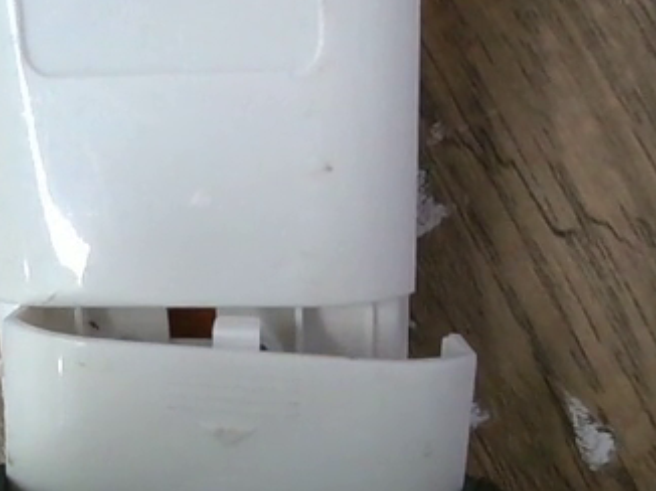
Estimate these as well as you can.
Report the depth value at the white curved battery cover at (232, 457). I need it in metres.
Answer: Close to 0.086 metres.
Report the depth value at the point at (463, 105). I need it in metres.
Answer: Close to 0.119 metres.
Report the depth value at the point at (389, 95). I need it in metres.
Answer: Close to 0.083 metres.
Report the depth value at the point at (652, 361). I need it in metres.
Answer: Close to 0.113 metres.
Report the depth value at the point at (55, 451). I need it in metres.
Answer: Close to 0.087 metres.
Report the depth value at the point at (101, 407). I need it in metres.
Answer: Close to 0.086 metres.
